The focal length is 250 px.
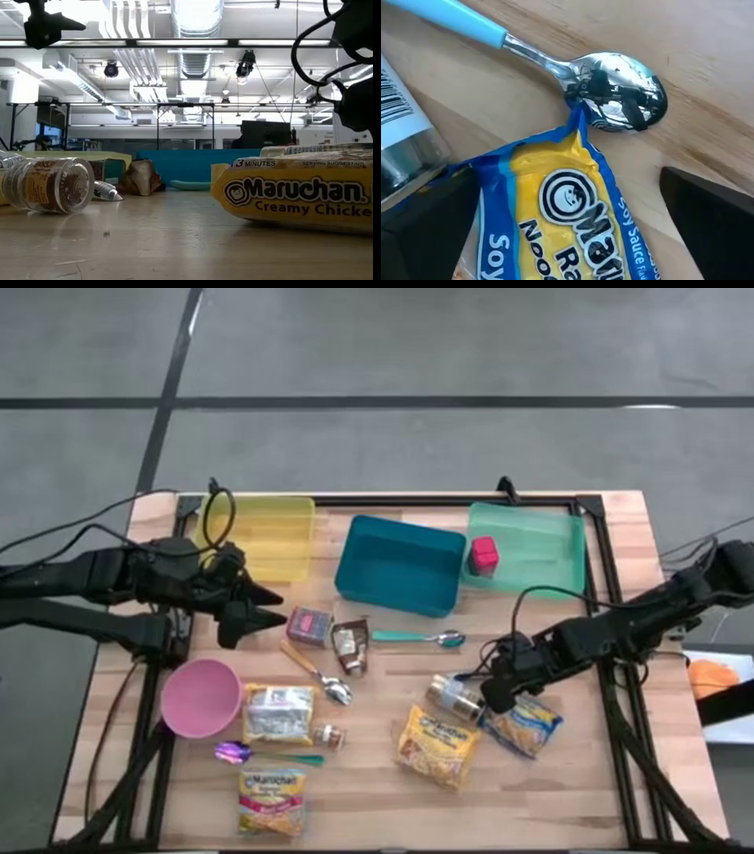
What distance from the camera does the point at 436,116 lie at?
0.396ft

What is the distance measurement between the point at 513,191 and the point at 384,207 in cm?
4.4

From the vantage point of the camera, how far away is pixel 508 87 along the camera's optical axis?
109 millimetres

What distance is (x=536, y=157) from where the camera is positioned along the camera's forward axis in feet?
0.289

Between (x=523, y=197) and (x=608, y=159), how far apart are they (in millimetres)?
42

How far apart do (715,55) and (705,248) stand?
0.226 feet

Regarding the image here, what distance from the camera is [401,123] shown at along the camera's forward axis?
90 mm

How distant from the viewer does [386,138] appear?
0.275ft

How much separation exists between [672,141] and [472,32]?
0.296 ft

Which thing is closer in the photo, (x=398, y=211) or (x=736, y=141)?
(x=398, y=211)

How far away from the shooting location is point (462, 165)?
0.103 meters

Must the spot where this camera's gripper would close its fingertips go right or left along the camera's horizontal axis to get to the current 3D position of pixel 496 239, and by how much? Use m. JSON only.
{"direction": "left", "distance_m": 0.031}

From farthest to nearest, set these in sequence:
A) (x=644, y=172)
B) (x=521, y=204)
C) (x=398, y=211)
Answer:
(x=644, y=172), (x=521, y=204), (x=398, y=211)

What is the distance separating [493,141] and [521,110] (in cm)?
2.2

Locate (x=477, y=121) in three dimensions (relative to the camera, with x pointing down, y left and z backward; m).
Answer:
(-0.009, 0.043, -0.118)

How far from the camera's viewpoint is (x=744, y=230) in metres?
0.076

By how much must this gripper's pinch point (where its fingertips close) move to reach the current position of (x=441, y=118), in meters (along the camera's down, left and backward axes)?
(-0.028, 0.066, -0.011)

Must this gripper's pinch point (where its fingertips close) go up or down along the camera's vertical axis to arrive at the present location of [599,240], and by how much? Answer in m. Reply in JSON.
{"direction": "down", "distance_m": 0.019}

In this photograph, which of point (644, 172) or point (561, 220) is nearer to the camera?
point (561, 220)

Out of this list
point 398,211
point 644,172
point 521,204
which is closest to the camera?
point 398,211

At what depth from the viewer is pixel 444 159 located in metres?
0.107

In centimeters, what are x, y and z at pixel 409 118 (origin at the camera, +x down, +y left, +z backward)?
(-0.8, 6.1, -9.4)

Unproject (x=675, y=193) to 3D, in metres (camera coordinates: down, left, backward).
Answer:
(0.022, -0.045, -0.108)

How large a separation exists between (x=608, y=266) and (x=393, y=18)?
0.456ft

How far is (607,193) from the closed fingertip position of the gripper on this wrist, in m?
0.019

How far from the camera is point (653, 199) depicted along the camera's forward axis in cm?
11.5

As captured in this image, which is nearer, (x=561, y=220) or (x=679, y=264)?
(x=561, y=220)
